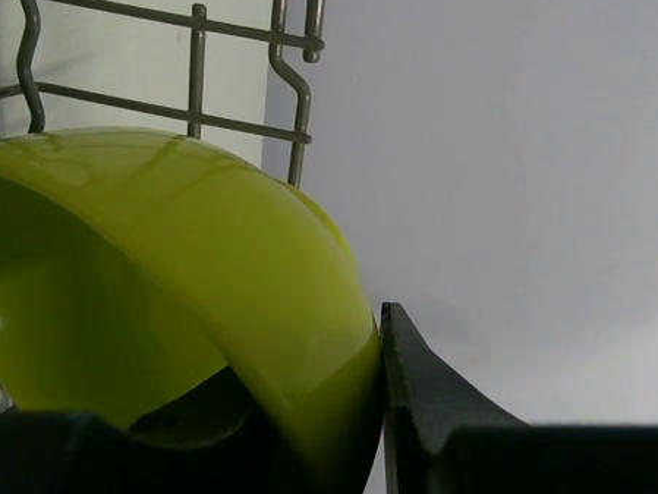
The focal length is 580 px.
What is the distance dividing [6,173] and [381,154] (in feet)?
1.71

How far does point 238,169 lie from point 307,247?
0.067ft

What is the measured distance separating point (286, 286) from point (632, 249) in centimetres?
61.5

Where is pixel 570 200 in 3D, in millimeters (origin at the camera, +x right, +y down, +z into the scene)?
(256, -50, 590)

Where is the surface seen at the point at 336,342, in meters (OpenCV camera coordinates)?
(0.001, 0.016, 0.097)

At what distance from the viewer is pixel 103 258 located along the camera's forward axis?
6.34 inches

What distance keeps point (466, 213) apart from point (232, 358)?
0.56 meters

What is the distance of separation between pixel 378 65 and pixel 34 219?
0.46 metres

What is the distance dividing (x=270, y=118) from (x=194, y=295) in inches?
20.77

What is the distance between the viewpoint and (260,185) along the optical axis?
0.11 metres

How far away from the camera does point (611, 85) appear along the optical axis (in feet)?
1.74

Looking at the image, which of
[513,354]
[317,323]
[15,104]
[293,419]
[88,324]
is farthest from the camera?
[513,354]

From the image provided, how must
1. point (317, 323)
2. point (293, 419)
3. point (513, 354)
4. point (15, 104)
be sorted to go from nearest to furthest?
point (293, 419)
point (317, 323)
point (15, 104)
point (513, 354)

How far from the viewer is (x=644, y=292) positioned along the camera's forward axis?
2.067ft

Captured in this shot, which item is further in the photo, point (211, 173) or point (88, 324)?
point (88, 324)

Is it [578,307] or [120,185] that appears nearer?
[120,185]

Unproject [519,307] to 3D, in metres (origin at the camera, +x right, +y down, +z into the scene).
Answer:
(0.225, 0.071, 0.663)

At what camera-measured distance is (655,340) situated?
2.161 feet

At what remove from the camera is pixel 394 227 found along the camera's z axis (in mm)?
638

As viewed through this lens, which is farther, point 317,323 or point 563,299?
point 563,299

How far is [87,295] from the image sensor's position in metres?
0.16

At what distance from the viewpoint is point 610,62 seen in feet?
1.70

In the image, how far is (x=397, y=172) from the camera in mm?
605
